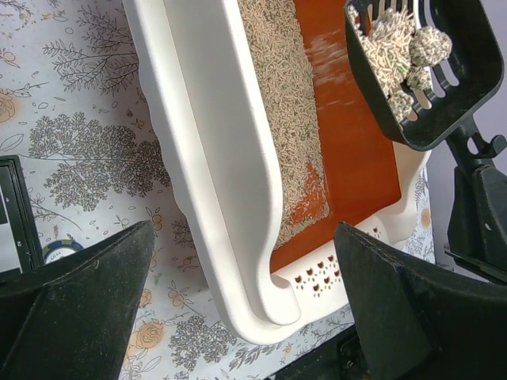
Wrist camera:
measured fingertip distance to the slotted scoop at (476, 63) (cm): 21.9
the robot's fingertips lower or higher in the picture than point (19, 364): higher
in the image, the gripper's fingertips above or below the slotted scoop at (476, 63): below
